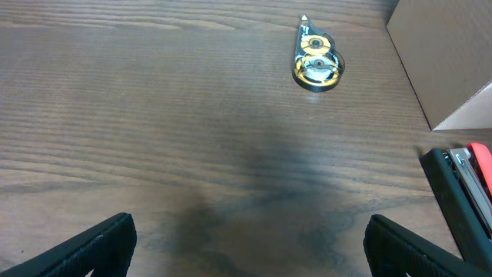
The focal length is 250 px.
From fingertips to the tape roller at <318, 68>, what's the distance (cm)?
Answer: 17.7 cm
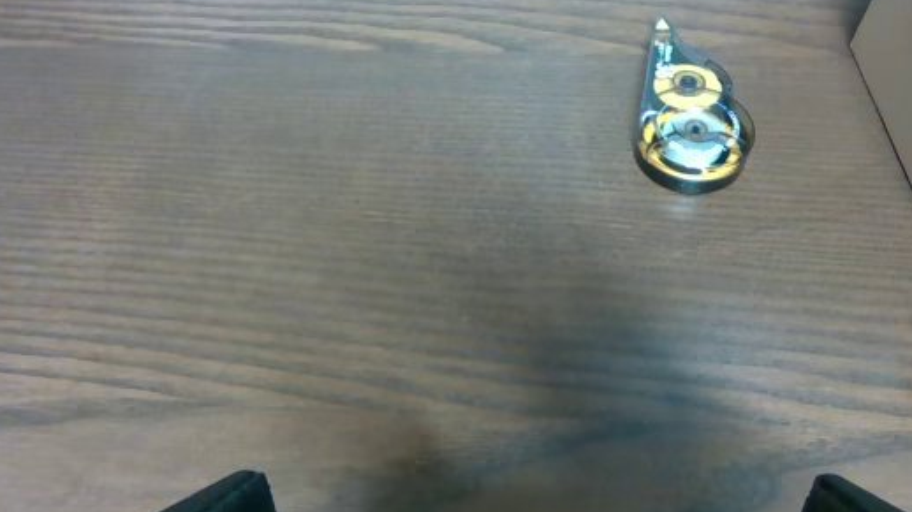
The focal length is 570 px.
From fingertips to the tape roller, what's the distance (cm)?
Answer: 17.6 cm
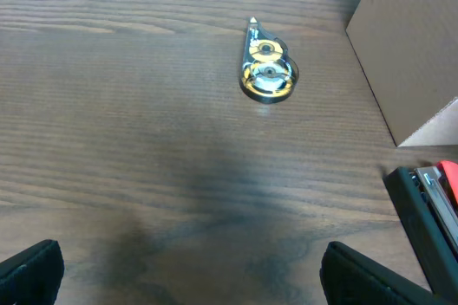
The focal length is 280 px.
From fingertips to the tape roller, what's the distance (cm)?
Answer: 17.7 cm
